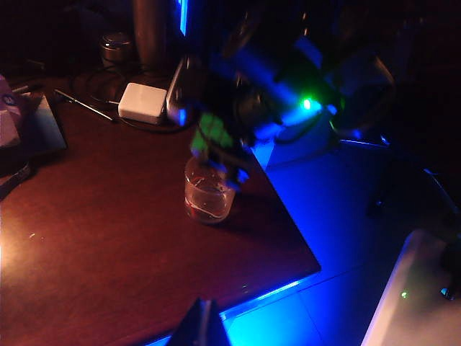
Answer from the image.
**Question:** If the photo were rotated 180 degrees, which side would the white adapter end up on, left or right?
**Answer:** Right

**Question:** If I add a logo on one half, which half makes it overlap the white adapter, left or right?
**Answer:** Left

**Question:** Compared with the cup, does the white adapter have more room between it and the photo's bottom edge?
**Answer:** Yes

